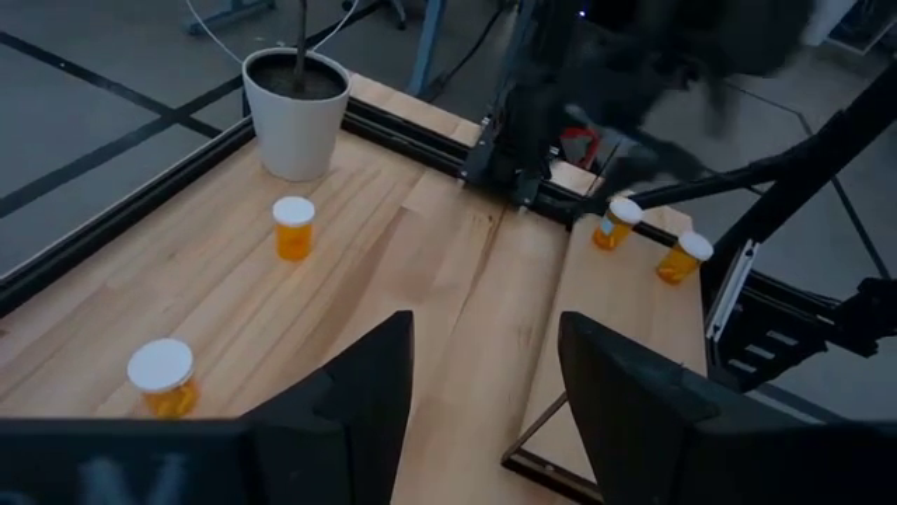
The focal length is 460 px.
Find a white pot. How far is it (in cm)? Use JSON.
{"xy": [297, 124], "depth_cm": 56.7}
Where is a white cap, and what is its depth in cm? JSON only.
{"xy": [160, 365], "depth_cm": 36.2}
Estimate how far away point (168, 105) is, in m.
2.055
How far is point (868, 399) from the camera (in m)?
1.926
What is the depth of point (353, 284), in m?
0.552
